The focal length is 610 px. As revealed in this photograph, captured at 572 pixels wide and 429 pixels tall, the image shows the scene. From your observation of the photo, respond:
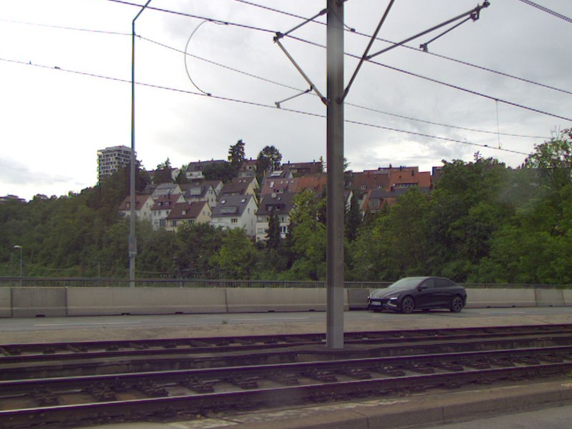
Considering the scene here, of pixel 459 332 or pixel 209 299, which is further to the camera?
pixel 209 299

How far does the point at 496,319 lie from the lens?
17493 mm

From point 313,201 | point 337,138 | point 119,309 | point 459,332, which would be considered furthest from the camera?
point 313,201

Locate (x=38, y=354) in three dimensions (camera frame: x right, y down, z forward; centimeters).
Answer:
(-389, 211, 918)

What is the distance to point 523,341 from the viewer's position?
13763mm

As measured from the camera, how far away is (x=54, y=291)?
19.0 m

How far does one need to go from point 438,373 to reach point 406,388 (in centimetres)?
91

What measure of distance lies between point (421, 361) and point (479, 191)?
185 feet

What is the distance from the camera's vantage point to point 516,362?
31.9ft

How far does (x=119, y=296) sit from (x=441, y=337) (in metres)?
11.8

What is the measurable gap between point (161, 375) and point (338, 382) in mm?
2320

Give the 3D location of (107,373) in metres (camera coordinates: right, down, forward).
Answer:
(-2.27, 1.95, 7.50)

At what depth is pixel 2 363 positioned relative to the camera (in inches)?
305

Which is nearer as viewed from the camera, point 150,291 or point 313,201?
point 150,291

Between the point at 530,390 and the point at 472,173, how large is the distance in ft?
203

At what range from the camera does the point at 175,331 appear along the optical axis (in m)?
13.0

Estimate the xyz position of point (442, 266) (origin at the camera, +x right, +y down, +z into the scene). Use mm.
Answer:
(13355, 4357, 53926)

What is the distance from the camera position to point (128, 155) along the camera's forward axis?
76.0ft

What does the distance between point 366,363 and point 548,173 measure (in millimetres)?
58233

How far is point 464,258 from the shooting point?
54.4 meters

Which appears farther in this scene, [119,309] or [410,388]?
[119,309]

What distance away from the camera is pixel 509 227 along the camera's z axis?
167 ft

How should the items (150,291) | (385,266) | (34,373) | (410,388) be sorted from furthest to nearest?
(385,266), (150,291), (410,388), (34,373)
